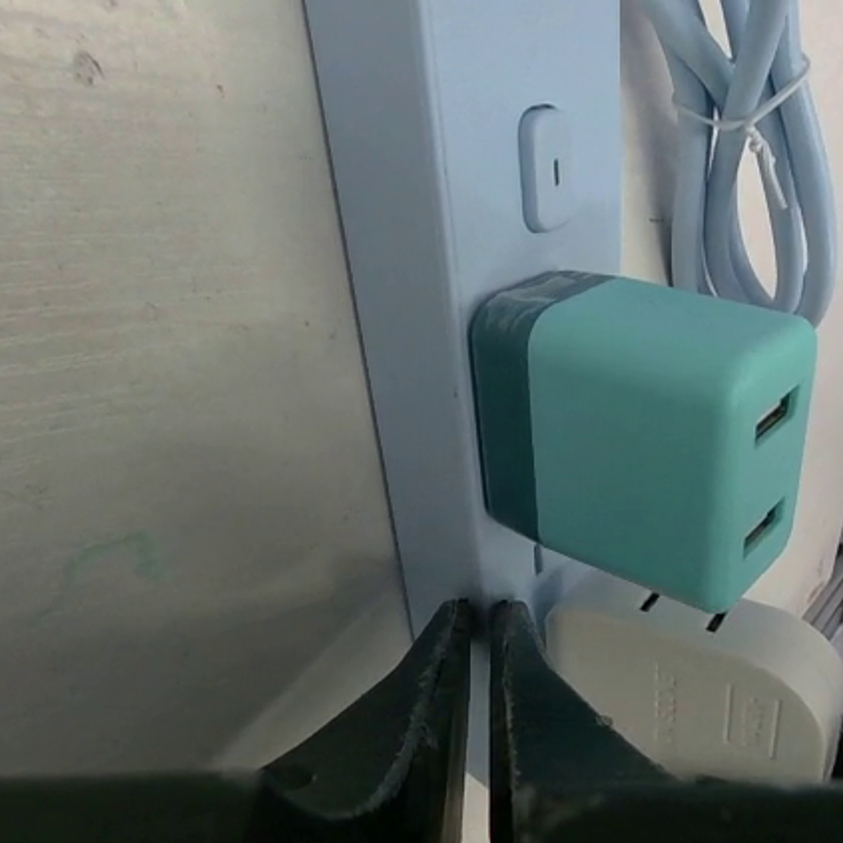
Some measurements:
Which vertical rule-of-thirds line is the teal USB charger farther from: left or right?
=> left
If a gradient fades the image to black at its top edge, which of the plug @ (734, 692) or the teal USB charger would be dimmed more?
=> the teal USB charger
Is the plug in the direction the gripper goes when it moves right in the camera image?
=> yes
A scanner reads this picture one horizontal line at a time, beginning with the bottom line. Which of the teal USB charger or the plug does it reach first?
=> the plug
